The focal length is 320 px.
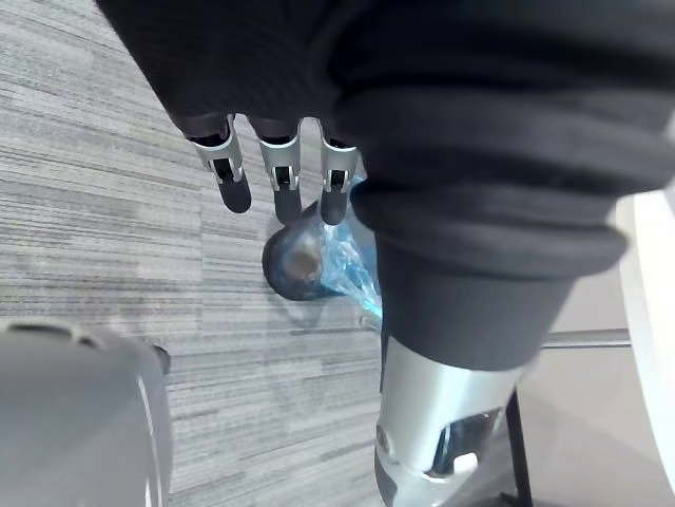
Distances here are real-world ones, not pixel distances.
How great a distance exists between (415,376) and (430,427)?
0.045 ft

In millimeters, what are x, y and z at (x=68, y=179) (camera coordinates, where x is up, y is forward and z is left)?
(135, 505, 442)

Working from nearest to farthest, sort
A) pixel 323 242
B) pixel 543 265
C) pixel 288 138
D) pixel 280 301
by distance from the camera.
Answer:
pixel 543 265 < pixel 288 138 < pixel 323 242 < pixel 280 301

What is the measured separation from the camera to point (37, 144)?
487 mm

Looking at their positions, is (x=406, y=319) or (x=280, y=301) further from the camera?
(x=280, y=301)

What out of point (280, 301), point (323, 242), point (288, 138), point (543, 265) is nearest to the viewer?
point (543, 265)

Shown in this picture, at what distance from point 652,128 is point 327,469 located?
821mm

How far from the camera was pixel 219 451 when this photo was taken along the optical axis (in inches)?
22.77

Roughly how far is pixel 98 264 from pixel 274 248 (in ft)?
0.993

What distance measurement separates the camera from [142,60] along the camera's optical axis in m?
0.068

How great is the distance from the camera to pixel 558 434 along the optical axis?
1.087 meters

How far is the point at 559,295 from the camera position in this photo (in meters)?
0.062

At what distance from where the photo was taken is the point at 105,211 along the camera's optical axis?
0.529 metres

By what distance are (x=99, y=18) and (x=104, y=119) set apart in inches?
7.93

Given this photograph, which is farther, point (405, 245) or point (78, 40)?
point (78, 40)

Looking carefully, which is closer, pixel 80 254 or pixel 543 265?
pixel 543 265

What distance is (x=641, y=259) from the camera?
400 millimetres

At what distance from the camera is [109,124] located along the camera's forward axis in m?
0.554

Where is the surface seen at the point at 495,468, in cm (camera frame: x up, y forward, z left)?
(-69.7, 108.3, -51.1)

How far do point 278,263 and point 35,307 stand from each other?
0.380 m

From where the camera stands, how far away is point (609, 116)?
0.046m

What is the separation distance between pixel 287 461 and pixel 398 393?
70.1 centimetres

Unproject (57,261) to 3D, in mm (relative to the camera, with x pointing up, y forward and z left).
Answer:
(4, 480, 436)
